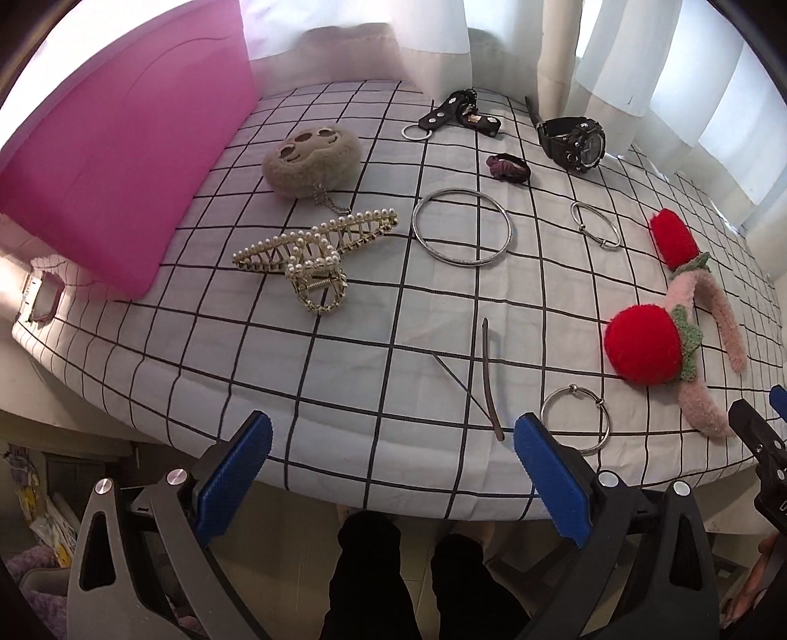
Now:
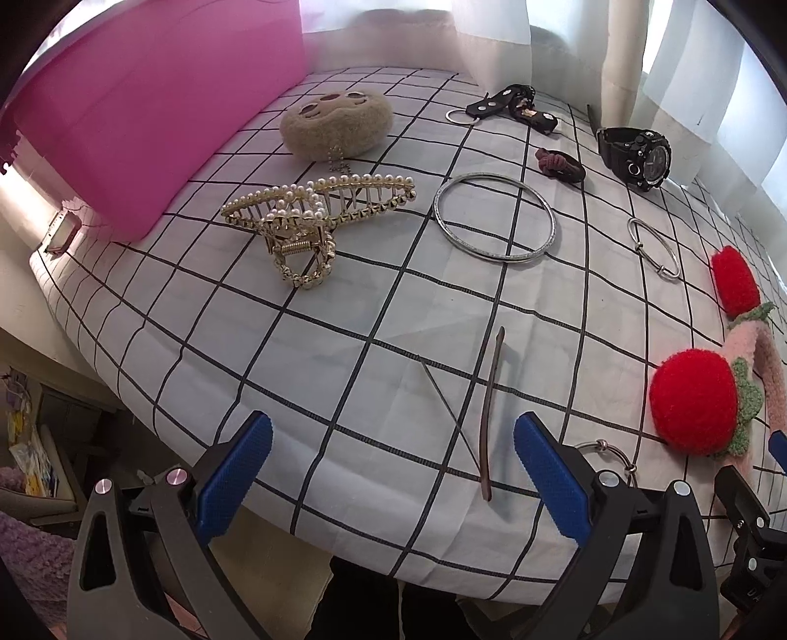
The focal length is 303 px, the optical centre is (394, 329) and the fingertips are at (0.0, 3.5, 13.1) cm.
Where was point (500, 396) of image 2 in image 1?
[493, 367]
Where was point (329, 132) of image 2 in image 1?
[312, 173]
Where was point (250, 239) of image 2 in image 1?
[263, 279]
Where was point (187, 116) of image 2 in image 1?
[164, 169]
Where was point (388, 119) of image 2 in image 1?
[359, 152]
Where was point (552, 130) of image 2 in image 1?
[496, 131]
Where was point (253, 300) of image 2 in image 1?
[285, 332]
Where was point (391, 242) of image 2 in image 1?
[386, 264]
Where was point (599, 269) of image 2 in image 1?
[551, 255]
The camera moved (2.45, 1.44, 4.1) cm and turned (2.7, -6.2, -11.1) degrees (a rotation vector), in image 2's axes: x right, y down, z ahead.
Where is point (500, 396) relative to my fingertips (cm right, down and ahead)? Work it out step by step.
In image 1: (493, 367)
Lens distortion: small
Corrected for the turn = (493, 367) rotated by (-2.7, 6.2, 11.1) degrees = (520, 406)
Disparity in x = 520 - 500 = 20 px
Pixels from centre = 520 - 394 = 126 px
Depth = (focal length * move right - pixels from centre * move ahead) / disparity = (303 * 2.45 - 126 * 4.1) / 20 = (742.35 - 516.6) / 20 = 225.75 / 20 = 11.3 cm
Right of the camera ~ 4.2 cm
Down from the camera ~ 2.7 cm
Offset = (right, down, depth) - fingertips = (4.2, 2.7, 11.3) - (0.0, 3.5, 13.1) = (4.2, -0.8, -1.8) cm
Would the fingertips close on that exact spot? maybe
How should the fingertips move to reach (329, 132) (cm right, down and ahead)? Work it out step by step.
In image 1: (312, 173)
Lens distortion: too large to triangulate
Depth by eye ~ 15.4 cm
Right of the camera ~ -4.0 cm
Down from the camera ~ -12.1 cm
Offset = (right, down, depth) - fingertips = (-4.0, -12.1, 15.4) - (0.0, 3.5, 13.1) = (-4.0, -15.6, 2.3) cm
Would the fingertips close on that exact spot? no
